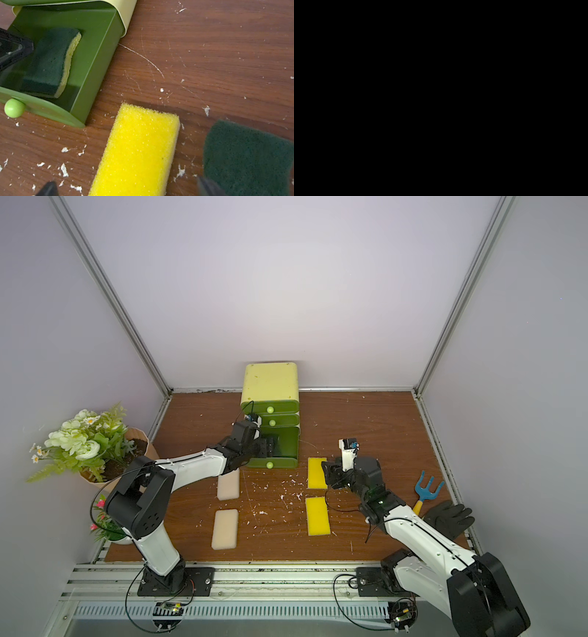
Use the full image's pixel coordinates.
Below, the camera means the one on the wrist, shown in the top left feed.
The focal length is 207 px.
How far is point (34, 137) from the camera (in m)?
0.301
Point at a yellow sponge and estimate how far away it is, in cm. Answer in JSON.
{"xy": [135, 174], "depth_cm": 20.9}
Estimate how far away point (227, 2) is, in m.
0.325
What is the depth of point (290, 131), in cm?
20.9
